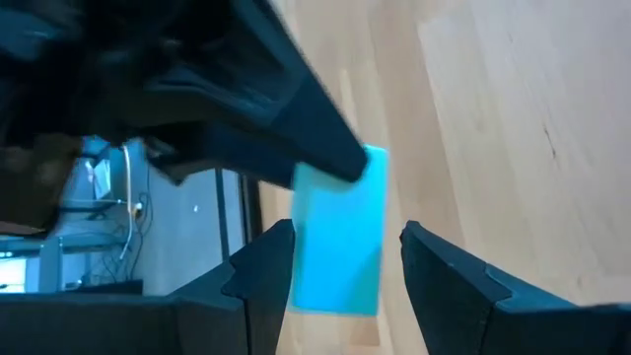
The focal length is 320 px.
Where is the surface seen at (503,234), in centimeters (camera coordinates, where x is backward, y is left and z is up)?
(-24.5, -14.3, -4.1)

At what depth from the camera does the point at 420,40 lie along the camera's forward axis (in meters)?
0.302

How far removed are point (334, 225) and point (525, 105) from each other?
0.212m

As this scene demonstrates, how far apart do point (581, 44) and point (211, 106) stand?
26.2 centimetres

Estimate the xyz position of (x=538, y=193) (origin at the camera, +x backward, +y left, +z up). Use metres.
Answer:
(-0.232, -0.162, -0.009)

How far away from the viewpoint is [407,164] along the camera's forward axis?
300mm

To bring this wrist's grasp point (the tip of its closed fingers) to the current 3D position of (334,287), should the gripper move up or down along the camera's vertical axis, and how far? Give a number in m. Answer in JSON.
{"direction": "down", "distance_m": 0.018}

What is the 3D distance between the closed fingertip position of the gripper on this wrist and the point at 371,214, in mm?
16

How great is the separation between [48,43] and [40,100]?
0.022 m

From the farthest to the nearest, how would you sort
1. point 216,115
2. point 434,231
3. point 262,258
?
point 434,231 > point 216,115 > point 262,258

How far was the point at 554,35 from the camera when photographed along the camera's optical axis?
0.767 ft

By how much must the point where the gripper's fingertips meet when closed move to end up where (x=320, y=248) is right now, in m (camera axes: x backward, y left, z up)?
(-0.003, 0.009, -0.005)

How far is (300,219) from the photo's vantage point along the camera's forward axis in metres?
0.117

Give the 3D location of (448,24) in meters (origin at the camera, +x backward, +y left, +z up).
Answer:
(-0.286, -0.117, 0.142)

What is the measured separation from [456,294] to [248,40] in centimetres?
9.7

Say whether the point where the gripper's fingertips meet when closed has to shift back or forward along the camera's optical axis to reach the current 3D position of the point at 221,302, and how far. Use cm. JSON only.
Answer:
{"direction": "back", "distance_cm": 5.5}

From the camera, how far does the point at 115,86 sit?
90 mm

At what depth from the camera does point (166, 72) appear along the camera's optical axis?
3.69 inches

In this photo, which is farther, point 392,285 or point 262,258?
point 392,285

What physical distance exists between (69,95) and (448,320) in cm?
14.0

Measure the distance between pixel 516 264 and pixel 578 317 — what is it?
23.3cm

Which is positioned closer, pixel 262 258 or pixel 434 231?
pixel 262 258

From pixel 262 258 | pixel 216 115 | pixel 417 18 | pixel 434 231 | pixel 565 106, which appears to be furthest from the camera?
pixel 417 18

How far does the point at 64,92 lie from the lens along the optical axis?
111 millimetres

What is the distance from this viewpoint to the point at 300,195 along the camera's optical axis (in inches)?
4.74

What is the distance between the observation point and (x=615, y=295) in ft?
0.663

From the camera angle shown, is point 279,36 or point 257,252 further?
point 279,36
